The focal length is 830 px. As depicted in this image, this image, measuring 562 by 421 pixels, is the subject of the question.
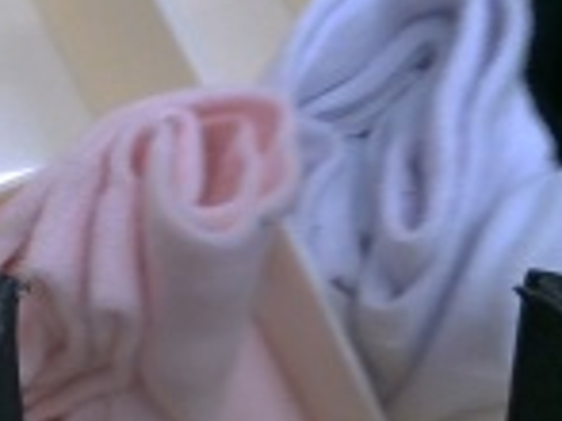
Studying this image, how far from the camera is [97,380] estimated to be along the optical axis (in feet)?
0.373

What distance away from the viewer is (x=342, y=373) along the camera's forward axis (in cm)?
12.9

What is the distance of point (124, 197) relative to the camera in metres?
0.104

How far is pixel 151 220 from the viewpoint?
100mm

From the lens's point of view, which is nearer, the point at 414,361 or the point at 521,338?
the point at 521,338

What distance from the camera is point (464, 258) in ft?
0.403

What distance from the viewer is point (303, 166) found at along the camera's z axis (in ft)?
0.454

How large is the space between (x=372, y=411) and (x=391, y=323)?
14mm

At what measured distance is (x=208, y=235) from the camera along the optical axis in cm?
9.8

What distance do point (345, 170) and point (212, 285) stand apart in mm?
46

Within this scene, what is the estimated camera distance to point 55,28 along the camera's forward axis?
0.553 ft

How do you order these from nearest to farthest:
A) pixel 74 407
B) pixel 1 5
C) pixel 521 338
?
pixel 521 338
pixel 74 407
pixel 1 5

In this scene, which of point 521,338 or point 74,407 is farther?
point 74,407

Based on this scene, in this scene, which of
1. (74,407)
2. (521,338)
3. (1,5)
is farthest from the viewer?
(1,5)

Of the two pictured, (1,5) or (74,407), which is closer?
(74,407)

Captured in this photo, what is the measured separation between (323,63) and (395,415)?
2.25 inches

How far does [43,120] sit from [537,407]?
11.4 centimetres

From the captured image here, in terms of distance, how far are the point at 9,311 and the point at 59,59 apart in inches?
3.72

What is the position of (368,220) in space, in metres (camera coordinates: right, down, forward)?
(0.014, 0.002, 0.136)

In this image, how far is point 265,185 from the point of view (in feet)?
0.345

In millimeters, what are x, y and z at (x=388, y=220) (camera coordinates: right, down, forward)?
(15, 2, 123)

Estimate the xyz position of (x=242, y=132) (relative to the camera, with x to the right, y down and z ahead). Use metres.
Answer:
(-0.005, -0.010, 0.111)
